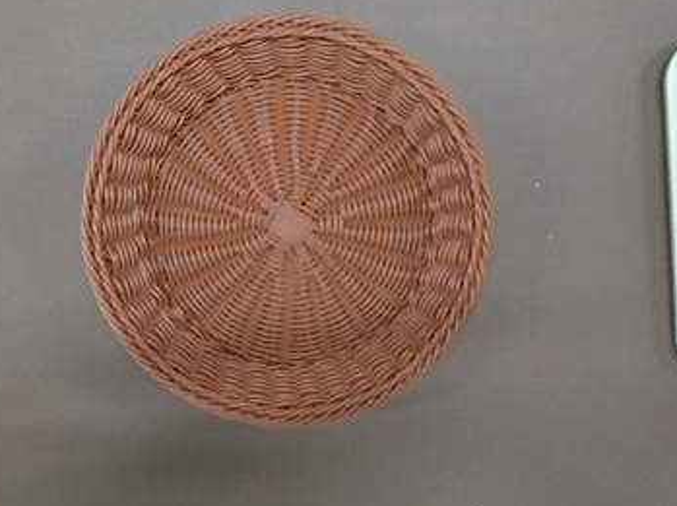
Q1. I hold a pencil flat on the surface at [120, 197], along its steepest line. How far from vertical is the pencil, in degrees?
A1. 37°.

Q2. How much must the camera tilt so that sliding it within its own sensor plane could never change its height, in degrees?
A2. 7°.

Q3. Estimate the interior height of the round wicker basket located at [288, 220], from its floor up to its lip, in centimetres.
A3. 4 cm.

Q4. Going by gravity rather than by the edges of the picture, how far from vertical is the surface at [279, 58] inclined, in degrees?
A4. 33°.

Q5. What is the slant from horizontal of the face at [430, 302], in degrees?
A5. 54°.

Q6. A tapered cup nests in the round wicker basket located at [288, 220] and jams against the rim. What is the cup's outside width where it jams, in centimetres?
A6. 27 cm.

